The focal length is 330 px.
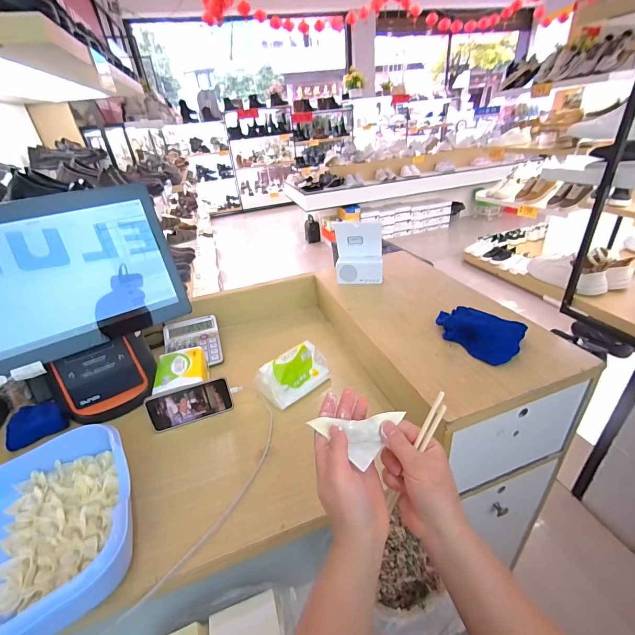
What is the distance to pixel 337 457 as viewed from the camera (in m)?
0.325

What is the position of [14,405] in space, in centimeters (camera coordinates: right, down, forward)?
(-62.2, 18.1, 67.9)

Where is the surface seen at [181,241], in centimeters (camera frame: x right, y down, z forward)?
(-96.4, -54.1, 234.5)

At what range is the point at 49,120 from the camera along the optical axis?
1466mm

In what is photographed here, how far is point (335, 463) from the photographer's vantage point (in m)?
0.320

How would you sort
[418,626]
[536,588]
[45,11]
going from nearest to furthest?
1. [418,626]
2. [45,11]
3. [536,588]

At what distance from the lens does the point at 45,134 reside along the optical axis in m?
1.487

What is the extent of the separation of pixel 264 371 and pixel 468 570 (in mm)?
439

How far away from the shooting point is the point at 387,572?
0.446m

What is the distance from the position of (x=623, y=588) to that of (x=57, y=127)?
9.079 feet

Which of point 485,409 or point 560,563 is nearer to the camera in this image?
point 485,409

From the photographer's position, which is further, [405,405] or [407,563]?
[405,405]

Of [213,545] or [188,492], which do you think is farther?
[188,492]

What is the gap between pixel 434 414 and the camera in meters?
0.351

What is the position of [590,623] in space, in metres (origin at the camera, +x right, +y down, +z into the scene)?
(0.829, 0.927, 1.002)

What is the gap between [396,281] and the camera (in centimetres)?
83.8

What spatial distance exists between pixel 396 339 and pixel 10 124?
65.16 inches

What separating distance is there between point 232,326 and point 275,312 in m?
0.124

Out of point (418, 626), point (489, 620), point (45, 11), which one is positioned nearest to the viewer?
point (489, 620)

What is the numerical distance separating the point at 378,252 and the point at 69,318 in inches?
26.57

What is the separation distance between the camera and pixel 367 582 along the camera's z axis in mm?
287

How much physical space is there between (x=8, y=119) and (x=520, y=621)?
1.945m

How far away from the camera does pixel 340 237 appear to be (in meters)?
0.811
